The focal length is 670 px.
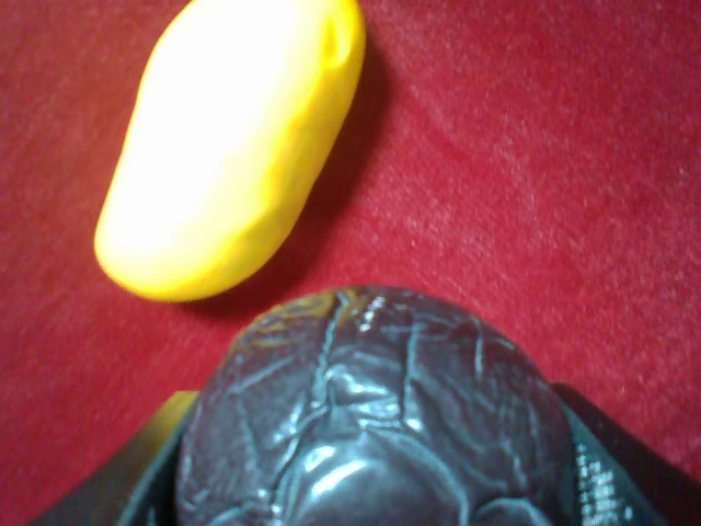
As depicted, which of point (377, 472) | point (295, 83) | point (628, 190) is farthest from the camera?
point (628, 190)

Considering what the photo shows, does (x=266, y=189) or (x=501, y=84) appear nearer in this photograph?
(x=266, y=189)

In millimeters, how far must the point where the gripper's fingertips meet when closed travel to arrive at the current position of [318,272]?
130

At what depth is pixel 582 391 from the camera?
0.233 m

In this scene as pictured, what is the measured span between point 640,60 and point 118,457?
202mm

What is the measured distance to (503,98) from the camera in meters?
0.229

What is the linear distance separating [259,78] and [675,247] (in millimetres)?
145

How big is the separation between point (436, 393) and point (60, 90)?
0.229 m

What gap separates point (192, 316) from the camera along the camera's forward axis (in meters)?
0.257

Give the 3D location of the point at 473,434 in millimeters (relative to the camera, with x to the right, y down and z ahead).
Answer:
(15, 21, 82)

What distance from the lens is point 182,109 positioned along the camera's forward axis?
19.5 cm

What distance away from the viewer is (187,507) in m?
0.087

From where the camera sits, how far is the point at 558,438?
9.2 centimetres

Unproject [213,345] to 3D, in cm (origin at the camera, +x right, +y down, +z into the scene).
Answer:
(-5.4, 3.2, 25.6)

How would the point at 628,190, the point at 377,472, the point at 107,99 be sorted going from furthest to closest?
the point at 107,99 → the point at 628,190 → the point at 377,472

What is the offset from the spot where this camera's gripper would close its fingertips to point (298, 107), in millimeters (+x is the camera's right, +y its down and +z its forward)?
(-18, -75, 74)

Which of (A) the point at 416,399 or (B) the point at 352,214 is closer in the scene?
(A) the point at 416,399

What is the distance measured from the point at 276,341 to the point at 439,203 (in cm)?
15.2

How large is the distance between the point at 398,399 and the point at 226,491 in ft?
0.081

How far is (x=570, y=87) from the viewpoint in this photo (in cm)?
22.5

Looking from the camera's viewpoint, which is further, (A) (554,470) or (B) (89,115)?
(B) (89,115)

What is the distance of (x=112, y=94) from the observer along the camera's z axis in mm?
254

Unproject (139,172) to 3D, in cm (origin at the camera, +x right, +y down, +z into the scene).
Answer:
(-6.5, -2.8, 20.4)

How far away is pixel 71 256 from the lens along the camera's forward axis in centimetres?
26.4

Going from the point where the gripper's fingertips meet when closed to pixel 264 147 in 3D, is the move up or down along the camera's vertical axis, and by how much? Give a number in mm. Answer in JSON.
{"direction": "up", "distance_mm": 64}

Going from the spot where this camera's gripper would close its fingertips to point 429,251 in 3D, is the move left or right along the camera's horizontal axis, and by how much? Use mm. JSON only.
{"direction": "right", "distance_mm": 25}

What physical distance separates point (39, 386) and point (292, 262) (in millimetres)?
118
